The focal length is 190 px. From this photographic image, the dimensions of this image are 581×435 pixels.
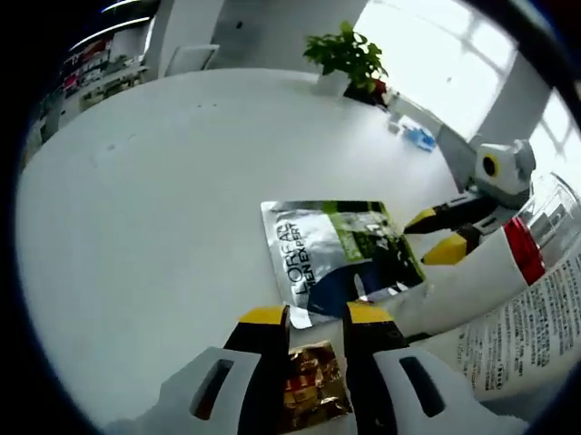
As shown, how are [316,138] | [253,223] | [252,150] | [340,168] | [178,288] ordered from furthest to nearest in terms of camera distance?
[316,138], [340,168], [252,150], [253,223], [178,288]

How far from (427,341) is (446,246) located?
9.7 centimetres

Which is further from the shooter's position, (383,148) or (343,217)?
(383,148)

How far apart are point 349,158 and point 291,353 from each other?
0.964 ft

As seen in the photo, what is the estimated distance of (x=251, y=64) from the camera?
177.3cm

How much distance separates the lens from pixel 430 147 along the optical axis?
602mm

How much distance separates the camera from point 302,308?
5.13 inches

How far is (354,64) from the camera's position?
55.3 centimetres

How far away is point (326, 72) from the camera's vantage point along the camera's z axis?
0.575 m

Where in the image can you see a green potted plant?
[345,56]

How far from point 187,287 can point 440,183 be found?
56.6 centimetres

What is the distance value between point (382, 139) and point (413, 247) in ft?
1.226

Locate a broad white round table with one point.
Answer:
(136, 227)

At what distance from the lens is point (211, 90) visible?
0.383 metres

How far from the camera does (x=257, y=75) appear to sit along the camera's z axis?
0.647m

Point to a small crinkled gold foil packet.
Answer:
(309, 394)

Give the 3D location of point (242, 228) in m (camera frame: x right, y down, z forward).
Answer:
(-0.058, 0.005, 0.159)

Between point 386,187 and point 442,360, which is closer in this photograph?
point 442,360

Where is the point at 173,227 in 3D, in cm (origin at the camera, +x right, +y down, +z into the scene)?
(-11.6, 0.4, 13.5)

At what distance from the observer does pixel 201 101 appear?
0.319 m
